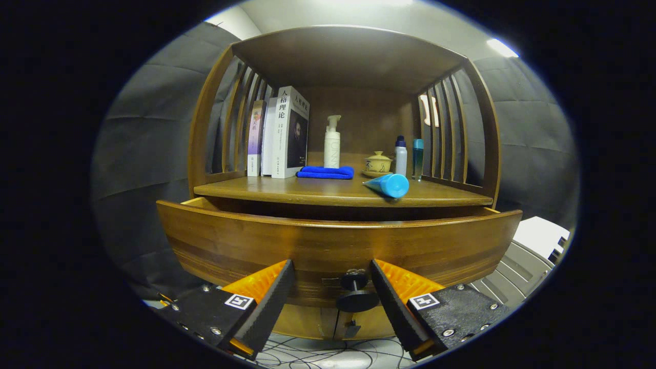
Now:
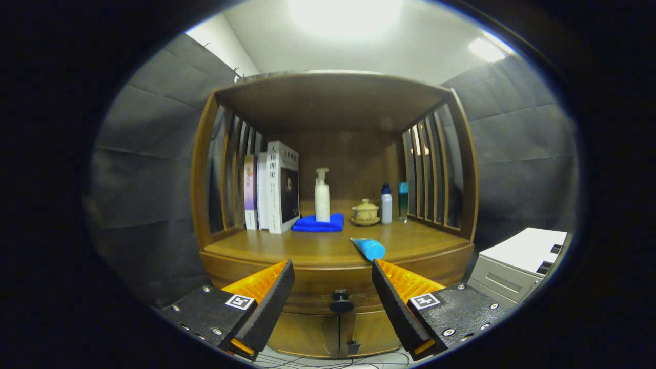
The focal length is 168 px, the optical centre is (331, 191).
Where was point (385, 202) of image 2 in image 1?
[400, 154]
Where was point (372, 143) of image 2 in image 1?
[387, 101]
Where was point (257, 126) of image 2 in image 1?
[269, 79]
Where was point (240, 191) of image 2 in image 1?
[244, 137]
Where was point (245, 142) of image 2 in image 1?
[255, 92]
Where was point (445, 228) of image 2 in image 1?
[464, 186]
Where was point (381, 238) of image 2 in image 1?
hidden
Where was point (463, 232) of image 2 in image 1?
[485, 190]
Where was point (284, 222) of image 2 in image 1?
[289, 167]
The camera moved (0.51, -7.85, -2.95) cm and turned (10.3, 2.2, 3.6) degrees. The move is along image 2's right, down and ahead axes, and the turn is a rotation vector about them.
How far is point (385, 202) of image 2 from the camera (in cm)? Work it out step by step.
Match in image 1: (400, 154)
Lens distortion: too large to triangulate
Depth by eye: about 47.1 cm
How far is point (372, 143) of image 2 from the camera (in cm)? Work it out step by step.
Match in image 1: (387, 101)
Lens distortion: too large to triangulate
Depth by eye: about 60.1 cm
